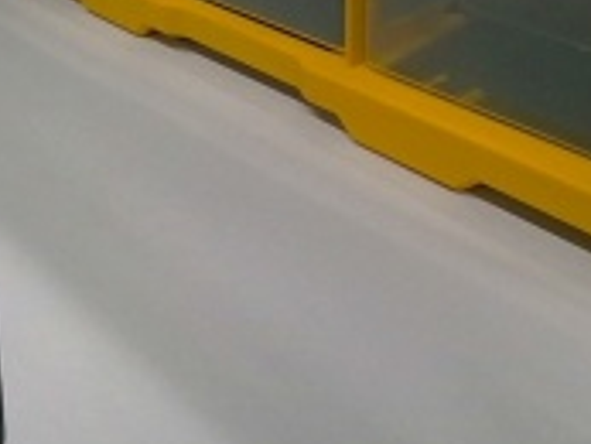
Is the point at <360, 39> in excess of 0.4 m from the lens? No
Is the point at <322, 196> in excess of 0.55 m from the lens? No
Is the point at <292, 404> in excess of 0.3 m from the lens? No
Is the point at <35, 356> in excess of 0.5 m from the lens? No
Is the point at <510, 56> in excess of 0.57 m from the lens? No
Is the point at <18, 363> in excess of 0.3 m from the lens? No
